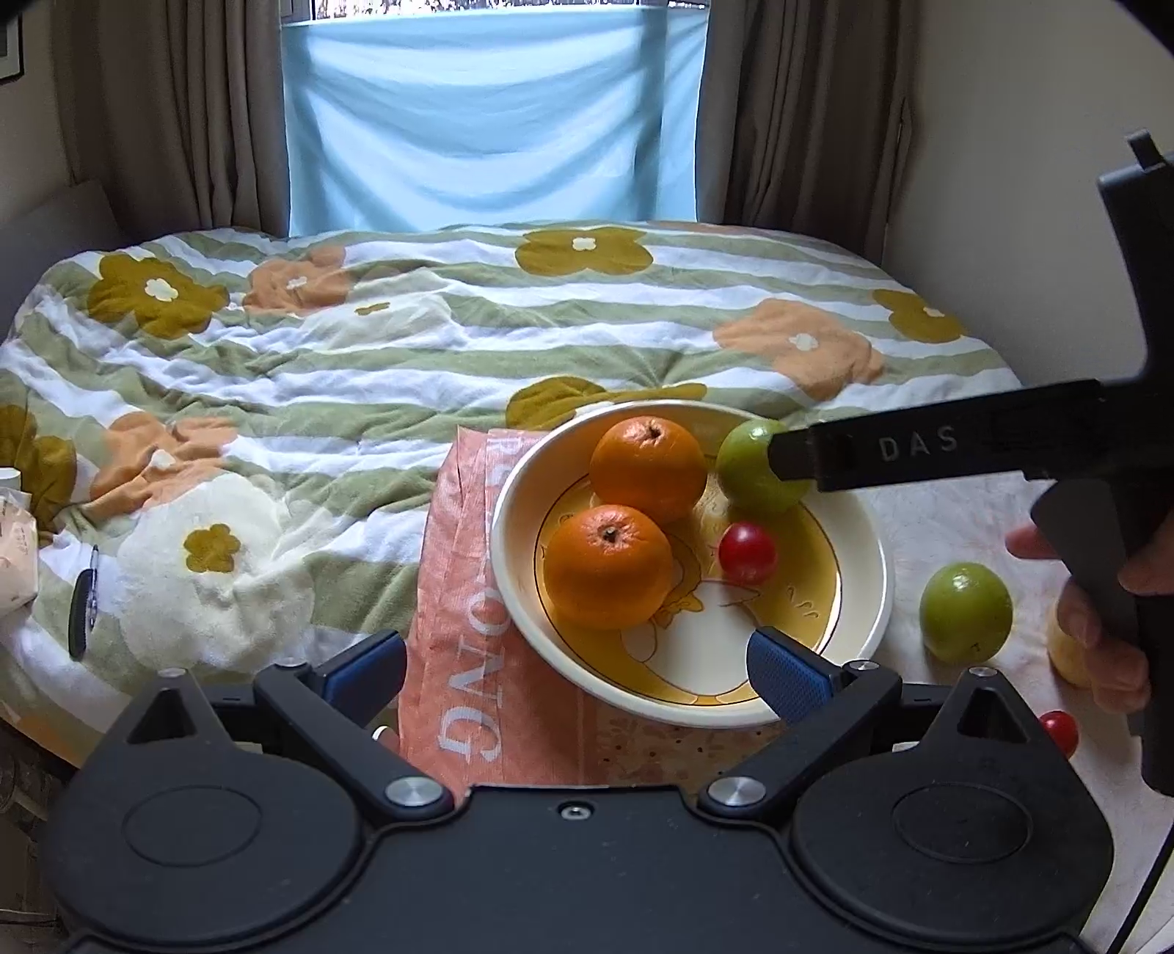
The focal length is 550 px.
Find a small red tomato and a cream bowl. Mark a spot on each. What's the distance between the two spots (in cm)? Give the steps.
Small red tomato: pixel (747, 552), depth ≈ 25.5 cm
Cream bowl: pixel (874, 566), depth ≈ 24.7 cm
Difference in the image plane ≈ 6.9 cm
Depth difference = 25.5 - 24.7 = 0.8 cm
Distance = √(difference in the image plane² + depth difference²) = √(6.9² + 0.8²) = 6.9 cm
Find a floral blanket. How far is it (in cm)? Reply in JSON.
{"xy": [367, 353], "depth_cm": 77.3}
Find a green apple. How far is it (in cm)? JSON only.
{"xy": [749, 470], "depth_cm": 27.1}
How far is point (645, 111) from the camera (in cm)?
118.7
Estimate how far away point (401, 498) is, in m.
0.577
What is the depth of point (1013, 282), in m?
0.830
